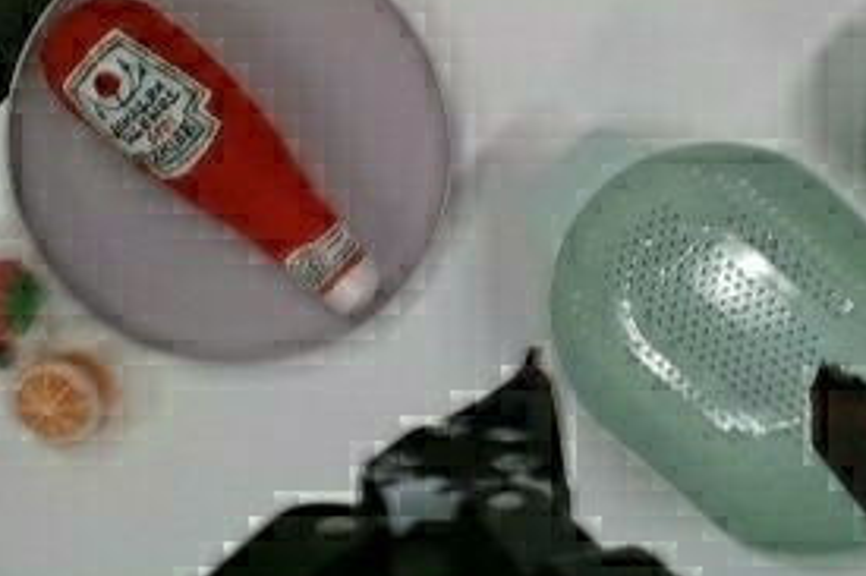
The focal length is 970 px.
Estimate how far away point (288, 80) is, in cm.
56.2
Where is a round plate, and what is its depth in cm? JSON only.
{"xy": [357, 64], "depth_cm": 56.3}
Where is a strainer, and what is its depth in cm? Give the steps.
Location: (766, 335)
Edge pixels: (649, 463), (861, 222)
Apparent span = √((861 - 649)² + (463 - 222)²) = 321 px
True span ≈ 17.6 cm
Distance = focal length · true span / apparent span = 970 · 17.6 / 321 = 53.2 cm
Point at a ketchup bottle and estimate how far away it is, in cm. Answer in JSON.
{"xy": [206, 152], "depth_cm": 50.7}
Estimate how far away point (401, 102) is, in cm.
56.4
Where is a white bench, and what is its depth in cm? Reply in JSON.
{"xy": [637, 17], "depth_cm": 58.1}
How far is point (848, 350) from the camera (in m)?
0.533
